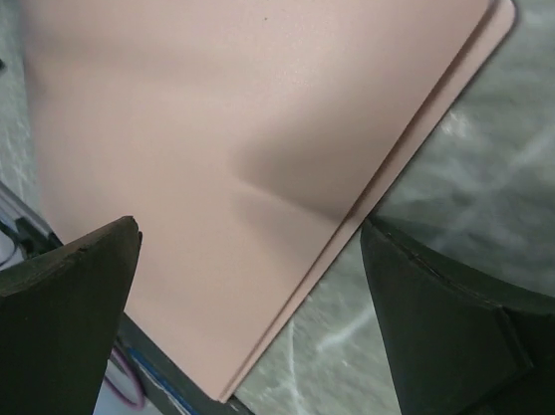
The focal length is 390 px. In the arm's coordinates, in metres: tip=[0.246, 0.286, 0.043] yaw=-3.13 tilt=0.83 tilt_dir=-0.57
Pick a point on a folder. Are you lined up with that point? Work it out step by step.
Folder: pixel (229, 93)
Going straight down, the gripper lands at: (296, 198)
Offset right in the image ≈ -0.038 m
Offset up in the image ≈ 0.039 m
Image right, in the arm's axes = (cos(yaw), sin(yaw)) = (cos(-3.13), sin(-3.13)) = (-1.000, -0.012)
Image up, in the arm's axes = (-sin(yaw), cos(yaw)) = (0.012, -1.000)
Move = offset right × image right + offset up × image up = -0.038 × (-1.000, -0.012) + 0.039 × (0.012, -1.000) = (0.038, -0.039) m
Goal = tip + move = (0.246, 0.286) + (0.038, -0.039) = (0.284, 0.247) m
Length of the move = √(0.038² + (-0.039)²) = 0.054 m
Lined up (within 0.02 m)? 0.054 ≥ 0.02, so no
